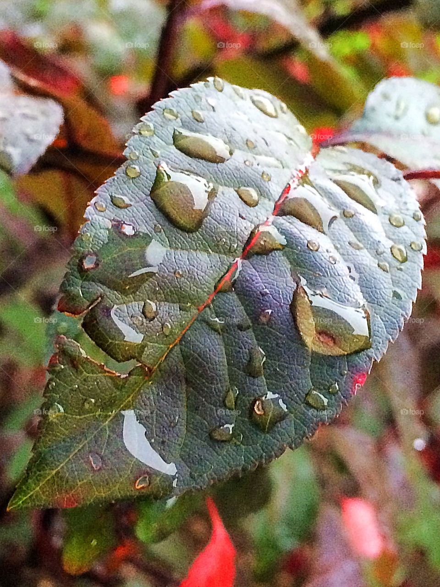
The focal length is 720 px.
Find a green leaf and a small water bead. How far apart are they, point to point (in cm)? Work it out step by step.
Green leaf: at (221, 301), depth ≈ 7.5 cm
Small water bead: at (330, 323), depth ≈ 7.7 cm
Offset across the image ≈ 1.2 cm
Depth offset = 7.7 − 7.5 = 0.2 cm
Distance = √(offset across the image² + depth offset²) = √(1.2² + 0.2²) = 1.2 cm
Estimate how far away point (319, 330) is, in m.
0.077
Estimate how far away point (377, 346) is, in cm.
7.7
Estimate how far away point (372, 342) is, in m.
0.077
